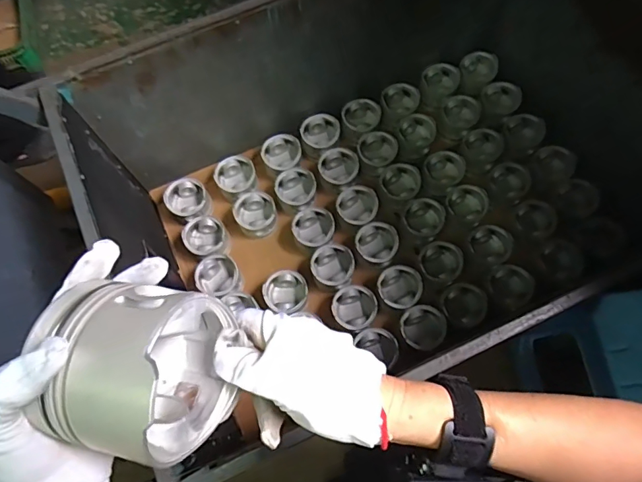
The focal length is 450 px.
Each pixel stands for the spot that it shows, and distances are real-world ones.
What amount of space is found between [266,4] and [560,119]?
2.420ft

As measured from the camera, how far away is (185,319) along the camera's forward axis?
0.918 feet

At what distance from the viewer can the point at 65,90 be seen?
32.21 inches

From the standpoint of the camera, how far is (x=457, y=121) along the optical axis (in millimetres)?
1186

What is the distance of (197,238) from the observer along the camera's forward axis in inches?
45.09

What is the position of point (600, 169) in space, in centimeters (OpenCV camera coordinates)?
(65.1, -16.7, 105.2)

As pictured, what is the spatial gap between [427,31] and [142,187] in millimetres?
813

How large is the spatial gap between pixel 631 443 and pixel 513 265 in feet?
2.648

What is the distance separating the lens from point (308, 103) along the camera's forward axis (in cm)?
115.5

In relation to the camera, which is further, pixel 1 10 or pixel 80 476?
pixel 1 10

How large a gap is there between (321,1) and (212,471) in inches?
33.42

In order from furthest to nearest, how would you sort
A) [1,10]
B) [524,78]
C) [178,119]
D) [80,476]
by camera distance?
1. [1,10]
2. [524,78]
3. [178,119]
4. [80,476]

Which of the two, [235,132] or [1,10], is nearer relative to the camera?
[235,132]

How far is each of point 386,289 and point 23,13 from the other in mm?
1625

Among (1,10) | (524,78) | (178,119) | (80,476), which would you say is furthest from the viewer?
(1,10)

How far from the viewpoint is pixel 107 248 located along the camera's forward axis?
1.015ft

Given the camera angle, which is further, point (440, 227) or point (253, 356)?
point (440, 227)

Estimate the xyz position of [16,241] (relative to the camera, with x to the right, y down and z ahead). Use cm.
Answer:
(-69.3, 0.2, 102.9)

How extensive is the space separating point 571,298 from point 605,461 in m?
0.401

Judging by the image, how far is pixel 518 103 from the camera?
3.846 feet

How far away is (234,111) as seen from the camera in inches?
42.76

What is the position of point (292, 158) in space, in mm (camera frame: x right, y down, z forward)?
(-76, -218, 1201)

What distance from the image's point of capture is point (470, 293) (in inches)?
41.20
